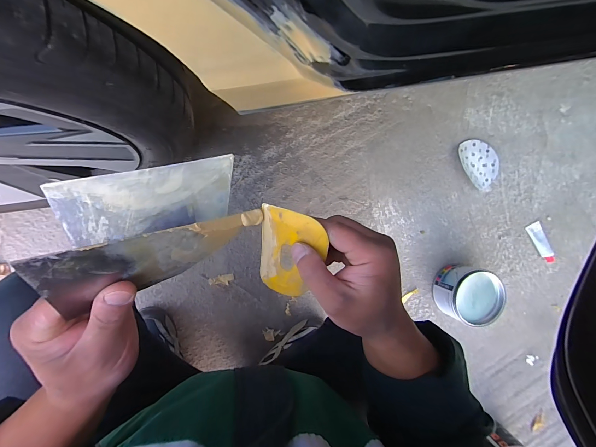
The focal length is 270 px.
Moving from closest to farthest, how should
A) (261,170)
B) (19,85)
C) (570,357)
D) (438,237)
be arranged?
(19,85)
(570,357)
(261,170)
(438,237)

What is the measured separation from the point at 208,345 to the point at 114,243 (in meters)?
0.663

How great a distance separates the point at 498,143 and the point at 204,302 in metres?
0.947

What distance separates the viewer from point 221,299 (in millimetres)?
706

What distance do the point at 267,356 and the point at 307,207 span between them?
39.4cm

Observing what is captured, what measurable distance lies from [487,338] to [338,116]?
0.808 m

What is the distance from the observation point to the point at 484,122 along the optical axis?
0.786 metres

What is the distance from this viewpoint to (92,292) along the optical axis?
0.184m

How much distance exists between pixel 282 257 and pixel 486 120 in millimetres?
831

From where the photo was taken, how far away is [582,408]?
34.4 centimetres

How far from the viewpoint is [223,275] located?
2.298 ft

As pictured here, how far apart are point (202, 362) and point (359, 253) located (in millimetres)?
661

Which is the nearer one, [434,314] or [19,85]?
[19,85]

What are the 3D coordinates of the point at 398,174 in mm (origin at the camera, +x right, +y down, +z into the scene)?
(281, -136, 760)

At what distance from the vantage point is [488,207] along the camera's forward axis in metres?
0.798

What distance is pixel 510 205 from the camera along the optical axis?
81.2 cm

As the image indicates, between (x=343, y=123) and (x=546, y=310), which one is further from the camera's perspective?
(x=546, y=310)

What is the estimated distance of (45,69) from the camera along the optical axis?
0.206 metres

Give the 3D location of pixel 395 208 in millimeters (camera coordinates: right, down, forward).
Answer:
(275, -42, 762)

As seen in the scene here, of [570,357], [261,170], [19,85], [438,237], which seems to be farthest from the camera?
[438,237]

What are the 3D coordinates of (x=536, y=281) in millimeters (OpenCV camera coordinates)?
(747, 182, 846)

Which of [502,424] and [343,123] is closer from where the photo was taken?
[343,123]

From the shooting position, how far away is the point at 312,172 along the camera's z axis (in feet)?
2.382
